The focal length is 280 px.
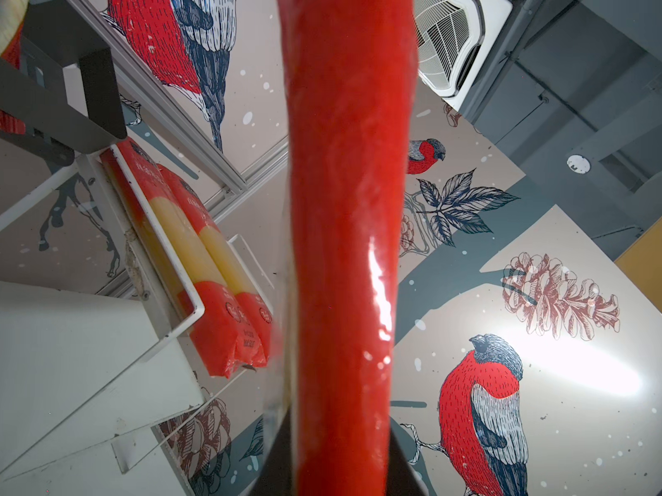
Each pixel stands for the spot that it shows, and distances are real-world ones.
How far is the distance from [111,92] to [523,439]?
2.738 ft

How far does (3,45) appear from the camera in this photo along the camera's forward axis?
0.178 meters

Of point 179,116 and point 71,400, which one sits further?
point 179,116

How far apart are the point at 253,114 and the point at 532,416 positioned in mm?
805

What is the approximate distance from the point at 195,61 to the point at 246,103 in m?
0.125

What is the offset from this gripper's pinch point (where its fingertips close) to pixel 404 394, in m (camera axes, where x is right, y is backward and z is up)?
(0.155, -0.494, -0.236)

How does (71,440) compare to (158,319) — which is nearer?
(158,319)

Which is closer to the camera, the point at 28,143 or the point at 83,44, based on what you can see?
the point at 28,143

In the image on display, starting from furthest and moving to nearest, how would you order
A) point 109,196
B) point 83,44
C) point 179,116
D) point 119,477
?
1. point 119,477
2. point 179,116
3. point 83,44
4. point 109,196

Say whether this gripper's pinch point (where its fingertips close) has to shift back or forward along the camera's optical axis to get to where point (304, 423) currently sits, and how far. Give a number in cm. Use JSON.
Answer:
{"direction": "back", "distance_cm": 3.8}

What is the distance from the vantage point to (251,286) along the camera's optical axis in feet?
1.180

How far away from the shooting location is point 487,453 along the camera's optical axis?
0.561m

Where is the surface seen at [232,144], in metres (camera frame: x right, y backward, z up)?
(-0.211, -0.593, 0.208)

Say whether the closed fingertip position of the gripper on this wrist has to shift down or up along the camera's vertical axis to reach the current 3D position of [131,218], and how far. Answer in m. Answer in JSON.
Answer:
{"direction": "up", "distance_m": 0.074}

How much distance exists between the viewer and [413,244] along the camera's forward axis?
63.2 cm

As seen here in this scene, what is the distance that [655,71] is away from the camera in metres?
1.809

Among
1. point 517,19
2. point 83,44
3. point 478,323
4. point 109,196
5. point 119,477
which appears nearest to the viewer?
point 109,196

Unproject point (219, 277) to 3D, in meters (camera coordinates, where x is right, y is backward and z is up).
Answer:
(-0.109, -0.273, -0.027)

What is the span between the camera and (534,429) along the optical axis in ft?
1.836

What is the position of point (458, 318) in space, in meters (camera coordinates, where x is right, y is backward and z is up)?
(0.272, -0.599, -0.141)

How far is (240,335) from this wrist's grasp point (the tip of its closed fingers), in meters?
0.160

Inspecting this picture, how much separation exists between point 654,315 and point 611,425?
22.6 centimetres

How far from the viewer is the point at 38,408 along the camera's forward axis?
0.268 m

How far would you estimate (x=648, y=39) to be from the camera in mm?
1343

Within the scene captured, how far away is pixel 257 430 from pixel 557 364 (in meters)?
0.640

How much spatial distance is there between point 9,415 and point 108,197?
7.71 inches

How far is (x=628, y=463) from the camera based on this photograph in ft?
1.771
